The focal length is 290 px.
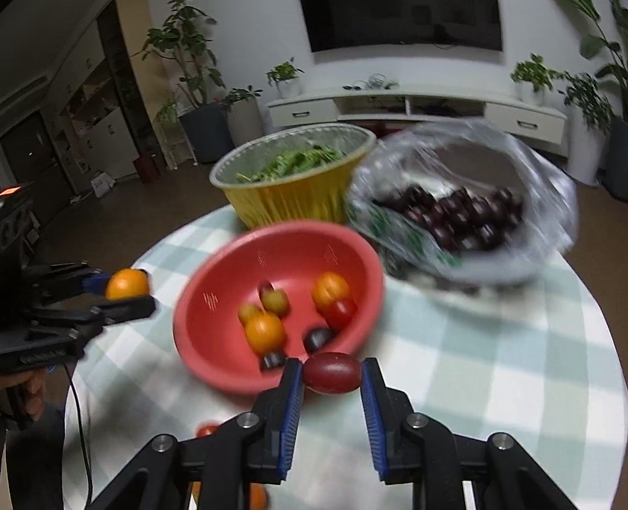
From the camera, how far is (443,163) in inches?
12.65

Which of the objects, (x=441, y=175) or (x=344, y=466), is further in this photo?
(x=441, y=175)

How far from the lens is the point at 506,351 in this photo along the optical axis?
8.12 inches

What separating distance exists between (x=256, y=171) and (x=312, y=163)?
134mm

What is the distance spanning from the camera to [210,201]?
71.21 inches

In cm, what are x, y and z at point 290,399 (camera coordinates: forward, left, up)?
(8.8, 0.8, -4.8)

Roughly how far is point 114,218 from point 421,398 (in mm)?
2861

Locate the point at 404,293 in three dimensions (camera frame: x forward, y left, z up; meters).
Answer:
(0.284, -0.093, -0.039)

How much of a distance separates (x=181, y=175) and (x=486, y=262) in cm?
278.6

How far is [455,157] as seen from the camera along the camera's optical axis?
30.8 centimetres

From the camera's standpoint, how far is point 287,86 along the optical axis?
1.892 m

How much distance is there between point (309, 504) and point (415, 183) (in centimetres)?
38.8

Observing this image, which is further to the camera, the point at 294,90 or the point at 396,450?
the point at 294,90

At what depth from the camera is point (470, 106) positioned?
1.567 meters

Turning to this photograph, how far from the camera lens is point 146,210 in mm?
2057

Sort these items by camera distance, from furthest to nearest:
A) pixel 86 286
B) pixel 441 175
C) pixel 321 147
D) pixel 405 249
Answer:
pixel 321 147, pixel 441 175, pixel 405 249, pixel 86 286

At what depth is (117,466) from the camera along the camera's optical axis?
0.180 metres

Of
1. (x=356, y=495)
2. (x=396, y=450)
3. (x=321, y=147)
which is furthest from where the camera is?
(x=321, y=147)

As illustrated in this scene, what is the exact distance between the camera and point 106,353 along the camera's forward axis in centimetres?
30.6

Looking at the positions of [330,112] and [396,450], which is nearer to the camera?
[396,450]

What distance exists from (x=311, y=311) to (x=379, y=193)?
0.167 meters

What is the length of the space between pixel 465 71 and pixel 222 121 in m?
1.937

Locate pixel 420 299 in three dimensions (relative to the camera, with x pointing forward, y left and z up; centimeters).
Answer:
(27.4, -10.8, -4.4)
